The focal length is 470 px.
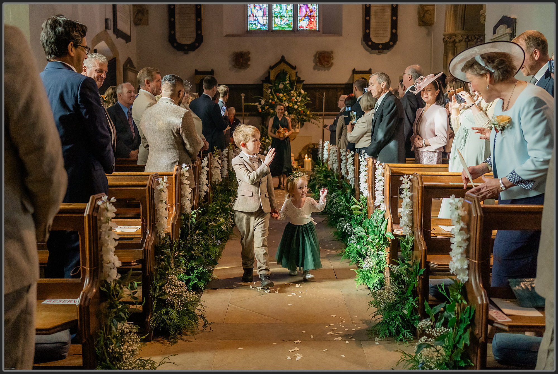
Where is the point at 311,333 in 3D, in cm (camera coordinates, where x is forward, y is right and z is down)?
(317, 22, 99)

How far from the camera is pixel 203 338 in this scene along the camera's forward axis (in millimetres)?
3127

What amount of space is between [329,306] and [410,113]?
310 cm

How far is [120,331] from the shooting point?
2.51 metres

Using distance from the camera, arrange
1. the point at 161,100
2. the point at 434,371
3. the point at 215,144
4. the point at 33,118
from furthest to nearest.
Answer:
1. the point at 215,144
2. the point at 161,100
3. the point at 434,371
4. the point at 33,118

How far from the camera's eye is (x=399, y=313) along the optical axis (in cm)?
308

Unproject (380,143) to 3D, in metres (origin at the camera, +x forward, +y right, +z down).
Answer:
(4.99, 1.07, -0.46)

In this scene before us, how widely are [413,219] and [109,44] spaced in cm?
984

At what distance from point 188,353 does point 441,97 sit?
3.72 m

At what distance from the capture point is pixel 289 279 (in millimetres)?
4430

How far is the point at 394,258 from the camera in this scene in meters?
3.72

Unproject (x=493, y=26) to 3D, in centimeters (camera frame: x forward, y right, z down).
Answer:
(816, 372, -279)

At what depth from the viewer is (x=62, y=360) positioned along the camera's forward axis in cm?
261

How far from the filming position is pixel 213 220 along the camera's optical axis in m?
5.49

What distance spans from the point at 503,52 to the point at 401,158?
2.69 m

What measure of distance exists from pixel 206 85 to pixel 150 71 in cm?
198

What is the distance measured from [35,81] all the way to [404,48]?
46.8ft

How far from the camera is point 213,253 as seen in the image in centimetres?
457

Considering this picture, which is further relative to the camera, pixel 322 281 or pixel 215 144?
pixel 215 144

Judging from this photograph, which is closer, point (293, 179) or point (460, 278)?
point (460, 278)

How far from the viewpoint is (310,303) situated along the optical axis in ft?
12.4

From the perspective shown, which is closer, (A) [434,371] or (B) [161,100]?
(A) [434,371]

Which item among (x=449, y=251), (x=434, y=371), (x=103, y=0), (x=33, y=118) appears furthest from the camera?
(x=449, y=251)
